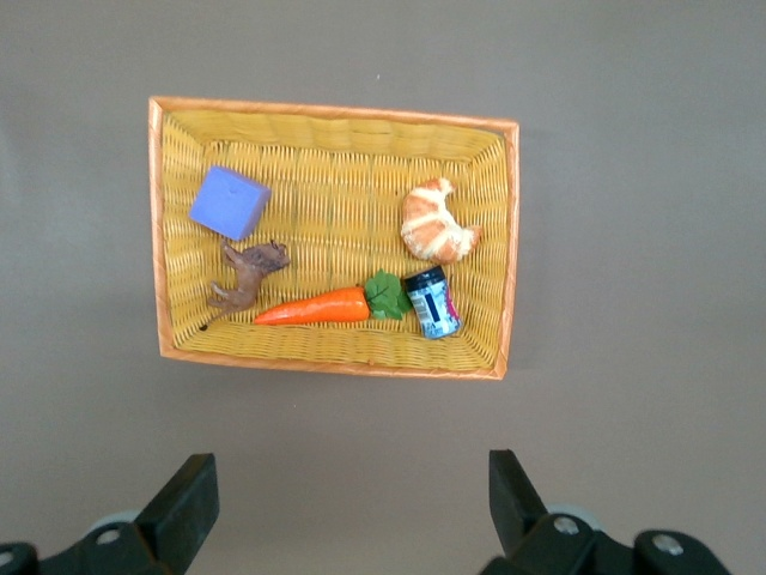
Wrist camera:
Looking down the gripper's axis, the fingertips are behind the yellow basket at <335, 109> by 34.6 cm.
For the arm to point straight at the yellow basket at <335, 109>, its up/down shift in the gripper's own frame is 20.9 cm up.
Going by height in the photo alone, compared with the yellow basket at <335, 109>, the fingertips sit lower.
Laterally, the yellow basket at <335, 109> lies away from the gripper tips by 3.8 cm left.
